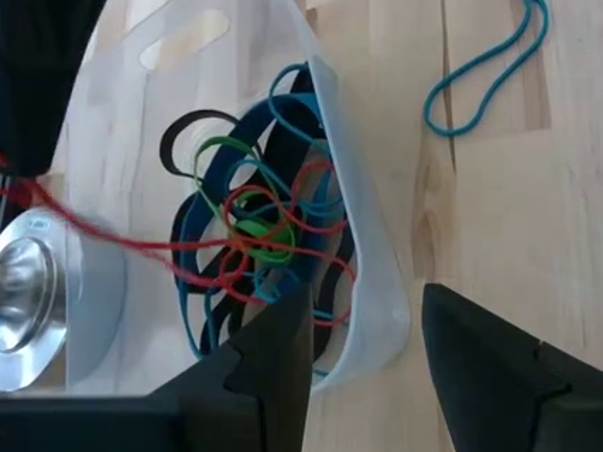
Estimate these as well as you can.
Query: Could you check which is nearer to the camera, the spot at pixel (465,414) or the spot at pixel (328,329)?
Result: spot at pixel (465,414)
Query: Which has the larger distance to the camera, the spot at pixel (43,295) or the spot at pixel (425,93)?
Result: spot at pixel (43,295)
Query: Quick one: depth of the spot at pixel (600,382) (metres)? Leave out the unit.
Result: 0.060
